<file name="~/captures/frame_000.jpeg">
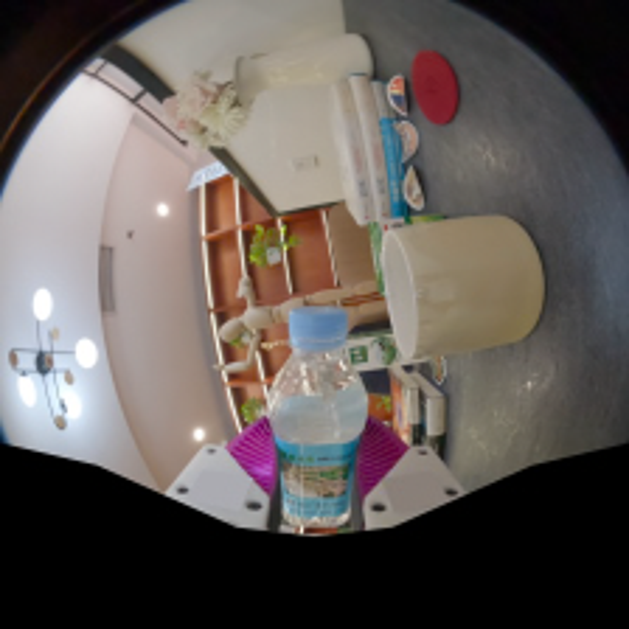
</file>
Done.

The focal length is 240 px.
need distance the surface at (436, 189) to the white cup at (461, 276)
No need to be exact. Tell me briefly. About 17 centimetres apart.
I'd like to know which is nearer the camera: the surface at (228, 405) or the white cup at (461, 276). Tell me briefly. The closer one is the white cup at (461, 276).
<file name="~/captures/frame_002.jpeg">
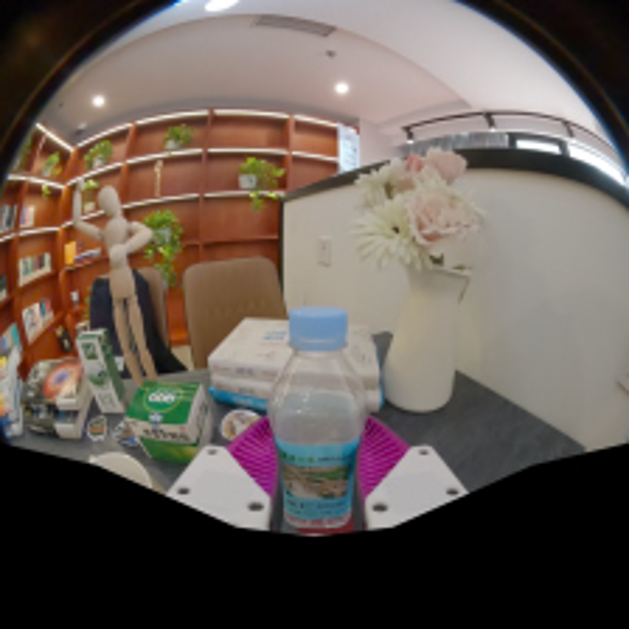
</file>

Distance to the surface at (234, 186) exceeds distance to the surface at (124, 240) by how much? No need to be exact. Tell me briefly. Roughly 173 centimetres farther from the camera.
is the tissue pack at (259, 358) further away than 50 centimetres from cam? no
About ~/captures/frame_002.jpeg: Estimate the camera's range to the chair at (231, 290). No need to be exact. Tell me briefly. I'd say 90 centimetres.
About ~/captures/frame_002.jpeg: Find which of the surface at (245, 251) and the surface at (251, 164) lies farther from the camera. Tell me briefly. The surface at (245, 251) is deeper.
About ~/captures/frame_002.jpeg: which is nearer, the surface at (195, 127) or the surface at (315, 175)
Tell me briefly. Going with the surface at (195, 127).
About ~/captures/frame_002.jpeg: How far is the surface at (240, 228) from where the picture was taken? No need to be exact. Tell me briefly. It's about 207 centimetres away.
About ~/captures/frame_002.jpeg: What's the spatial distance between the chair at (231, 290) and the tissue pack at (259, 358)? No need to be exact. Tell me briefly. Estimated: 65 centimetres.
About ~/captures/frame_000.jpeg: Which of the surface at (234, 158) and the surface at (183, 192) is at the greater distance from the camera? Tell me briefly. It would be the surface at (183, 192).
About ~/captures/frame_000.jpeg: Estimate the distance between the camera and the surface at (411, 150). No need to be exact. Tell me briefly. The surface at (411, 150) sits about 23 centimetres away.
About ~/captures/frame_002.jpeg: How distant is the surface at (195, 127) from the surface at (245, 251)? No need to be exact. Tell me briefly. Close to 141 centimetres.
